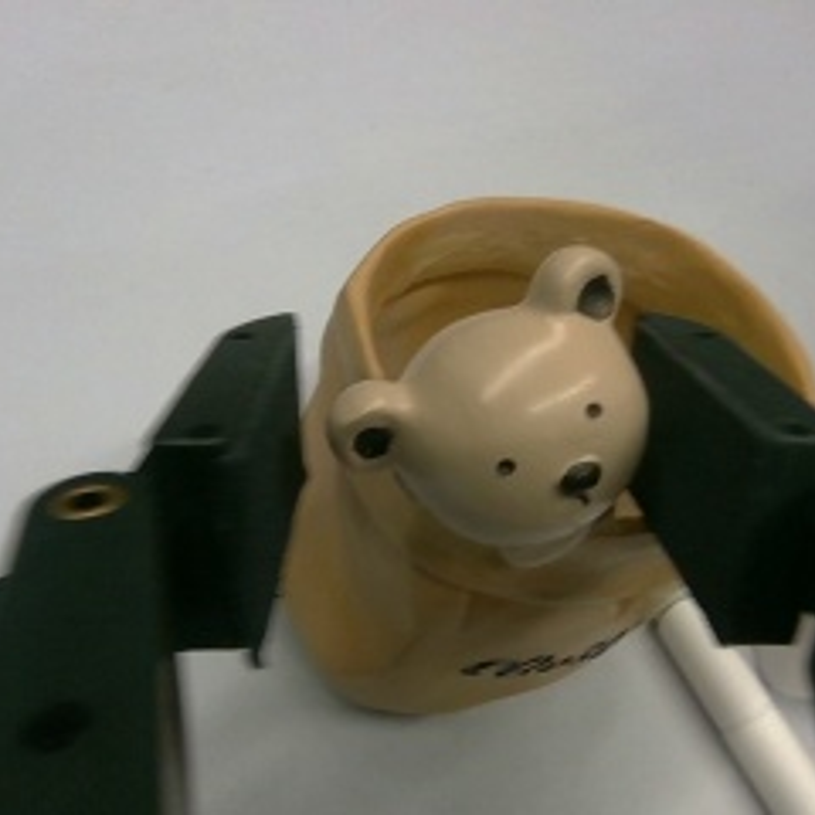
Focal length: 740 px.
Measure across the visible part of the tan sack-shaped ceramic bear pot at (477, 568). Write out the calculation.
Actual size ≈ 9.9 cm
Edge pixels: (341, 689), (657, 226)
Apparent size = √((657 − 341)² + (689 − 226)²) = 561 px
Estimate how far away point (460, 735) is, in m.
0.151
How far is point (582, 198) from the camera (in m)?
0.273
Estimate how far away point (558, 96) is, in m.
0.313
